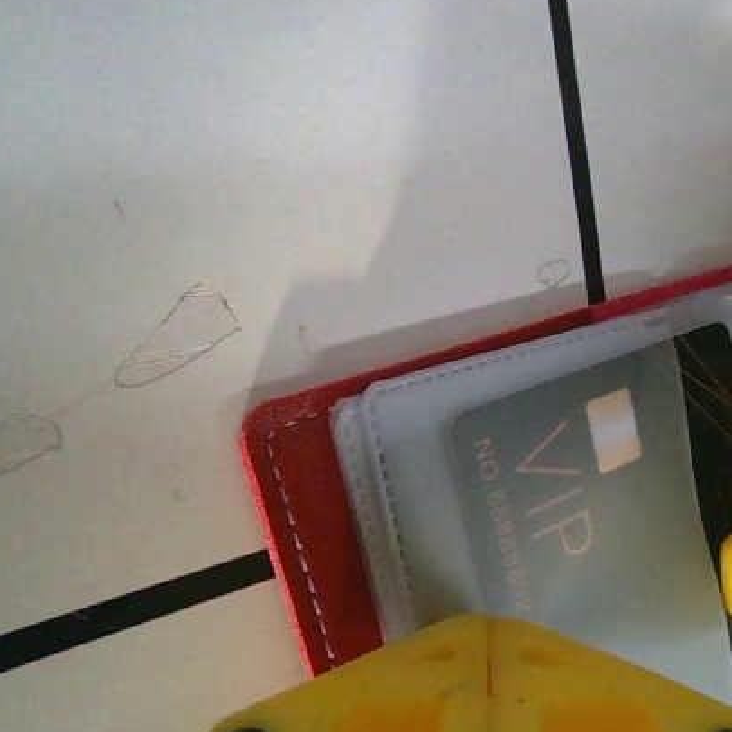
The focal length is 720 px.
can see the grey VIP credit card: YES
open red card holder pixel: (x=303, y=521)
